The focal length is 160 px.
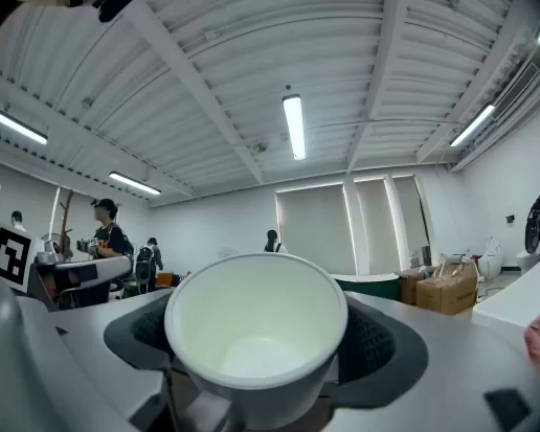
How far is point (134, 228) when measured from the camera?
4.144 m

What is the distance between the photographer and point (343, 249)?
11.375 feet

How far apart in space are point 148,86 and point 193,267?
4.166m

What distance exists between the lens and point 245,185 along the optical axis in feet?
12.900

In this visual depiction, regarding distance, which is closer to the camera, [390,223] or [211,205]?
[390,223]

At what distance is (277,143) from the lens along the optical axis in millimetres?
2760

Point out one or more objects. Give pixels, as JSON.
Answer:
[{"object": "cup", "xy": [255, 322]}]

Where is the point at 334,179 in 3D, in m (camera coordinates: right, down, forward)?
(1.599, -0.897, 3.768)

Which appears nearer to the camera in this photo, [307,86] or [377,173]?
[307,86]

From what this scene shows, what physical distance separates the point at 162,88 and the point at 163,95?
0.368 ft

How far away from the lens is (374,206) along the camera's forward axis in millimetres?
3456

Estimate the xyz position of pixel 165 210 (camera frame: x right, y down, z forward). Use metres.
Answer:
(-3.446, -0.164, 4.638)

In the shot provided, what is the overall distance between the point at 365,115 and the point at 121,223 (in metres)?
6.505

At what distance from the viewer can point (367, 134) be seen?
2248 millimetres

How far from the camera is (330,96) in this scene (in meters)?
1.792

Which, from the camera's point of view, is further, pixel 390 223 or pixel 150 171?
pixel 390 223

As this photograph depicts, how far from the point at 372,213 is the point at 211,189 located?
13.449ft

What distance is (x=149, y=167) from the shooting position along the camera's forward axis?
2792 millimetres
